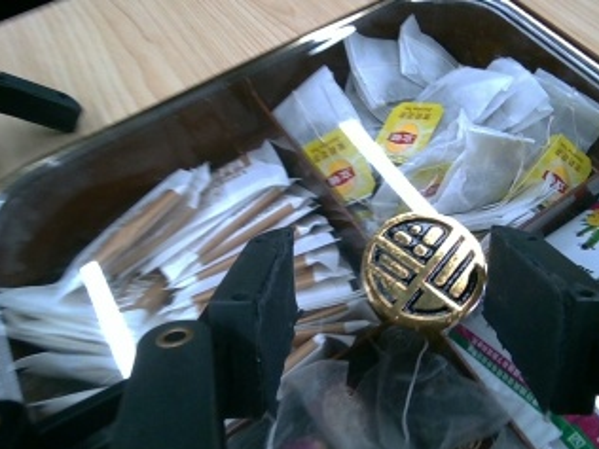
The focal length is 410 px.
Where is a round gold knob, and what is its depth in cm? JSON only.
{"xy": [423, 271], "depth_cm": 9.2}
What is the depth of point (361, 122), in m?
0.19
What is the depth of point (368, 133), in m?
0.19
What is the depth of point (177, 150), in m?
0.19
